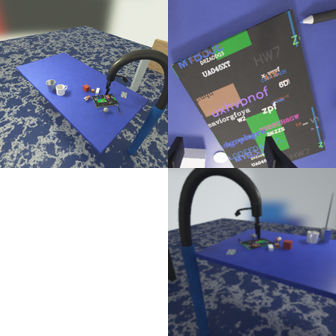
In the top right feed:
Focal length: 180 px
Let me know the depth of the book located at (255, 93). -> I'd estimate 23.3 cm.
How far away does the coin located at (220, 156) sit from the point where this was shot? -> Roughly 27.6 cm.
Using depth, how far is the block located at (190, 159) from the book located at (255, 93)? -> About 13.7 cm, straight-line.
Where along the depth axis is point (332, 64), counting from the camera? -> About 24.6 cm.
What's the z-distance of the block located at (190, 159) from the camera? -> The block located at (190, 159) sits about 24.6 cm away.
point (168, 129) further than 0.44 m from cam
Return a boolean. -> false
